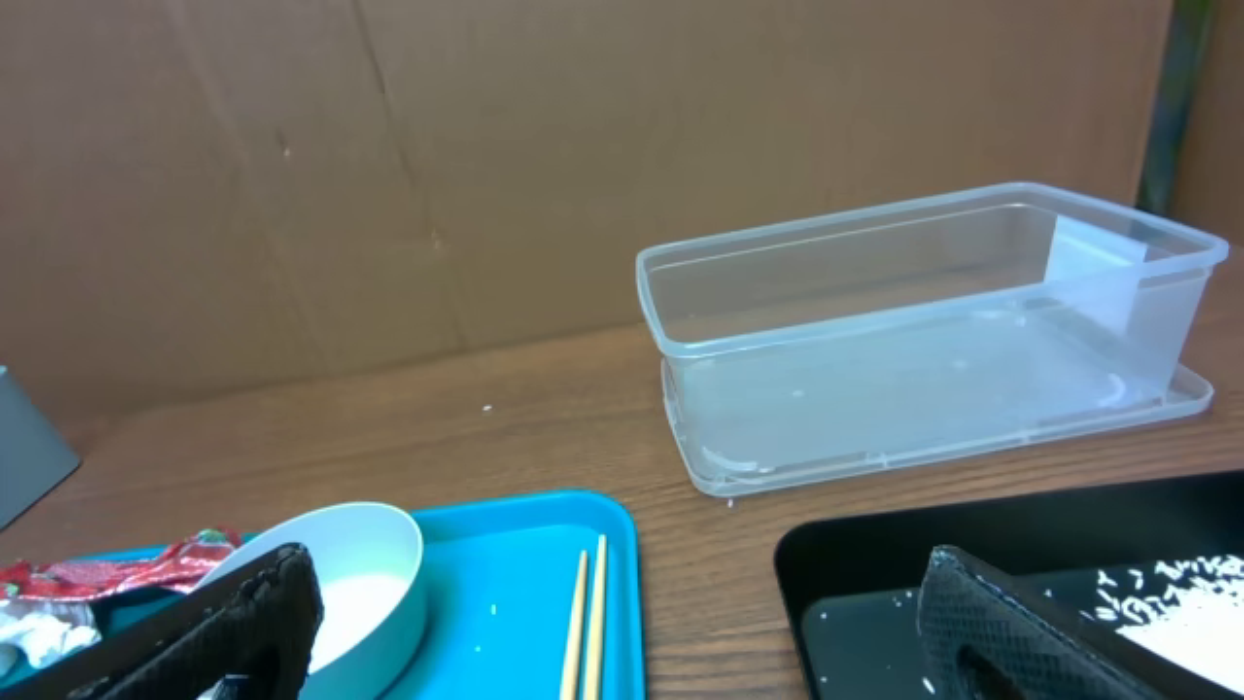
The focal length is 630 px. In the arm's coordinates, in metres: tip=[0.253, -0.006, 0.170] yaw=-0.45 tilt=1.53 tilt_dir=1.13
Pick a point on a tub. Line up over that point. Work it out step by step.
Tub: pixel (914, 331)
Where the gripper would land: below the picture
Gap right in the picture ≈ 0.145 m
Gap up in the picture ≈ 0.239 m
Picture right, in the arm's axes = (cos(yaw), sin(yaw)) = (cos(-0.45), sin(-0.45)) = (0.900, -0.435)
Picture up, in the arm's axes = (-sin(yaw), cos(yaw)) = (0.435, 0.900)
Move = gap right × picture right + gap up × picture up = 0.145 × (0.900, -0.435) + 0.239 × (0.435, 0.900) = (0.234, 0.152) m
New position = tip + move = (0.253, -0.006) + (0.234, 0.152) = (0.487, 0.146) m
Length of the move = √(0.234² + 0.152²) = 0.279 m
Lined up to begin with (within 0.02 m)? 0.279 ≥ 0.02, so no
